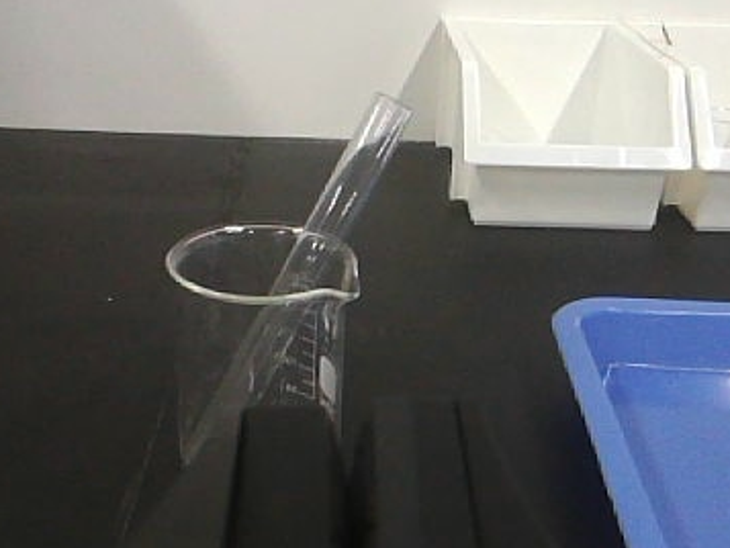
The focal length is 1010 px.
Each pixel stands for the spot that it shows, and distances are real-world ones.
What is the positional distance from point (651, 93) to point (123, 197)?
396 mm

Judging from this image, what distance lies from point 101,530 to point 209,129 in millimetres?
553

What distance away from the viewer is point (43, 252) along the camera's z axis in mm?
648

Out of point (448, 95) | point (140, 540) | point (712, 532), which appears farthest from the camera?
point (448, 95)

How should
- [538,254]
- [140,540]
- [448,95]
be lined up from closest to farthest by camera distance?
[140,540], [538,254], [448,95]

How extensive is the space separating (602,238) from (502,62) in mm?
235

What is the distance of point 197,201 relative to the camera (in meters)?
0.743

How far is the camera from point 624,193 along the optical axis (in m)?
0.705

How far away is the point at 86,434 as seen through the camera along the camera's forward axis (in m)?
0.463

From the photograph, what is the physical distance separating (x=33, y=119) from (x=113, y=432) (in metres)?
0.516

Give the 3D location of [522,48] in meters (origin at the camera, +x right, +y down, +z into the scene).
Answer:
(0.135, -0.195, 0.867)

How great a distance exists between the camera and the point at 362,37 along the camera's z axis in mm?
873

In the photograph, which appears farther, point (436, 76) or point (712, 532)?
point (436, 76)

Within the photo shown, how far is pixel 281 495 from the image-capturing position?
9.7 centimetres

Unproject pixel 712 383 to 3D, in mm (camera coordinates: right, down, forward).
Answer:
(176, 56, 521)

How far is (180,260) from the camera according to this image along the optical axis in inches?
16.21

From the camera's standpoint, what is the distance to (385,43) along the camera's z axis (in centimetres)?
87.6

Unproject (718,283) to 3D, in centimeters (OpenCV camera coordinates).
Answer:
(22.2, 0.6, 64.2)

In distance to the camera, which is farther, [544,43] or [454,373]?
[544,43]

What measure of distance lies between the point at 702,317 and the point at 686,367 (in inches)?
1.05

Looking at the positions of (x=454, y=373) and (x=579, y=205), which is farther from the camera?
(x=579, y=205)

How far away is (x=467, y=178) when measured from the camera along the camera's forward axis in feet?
2.365

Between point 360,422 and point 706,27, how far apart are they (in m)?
0.566
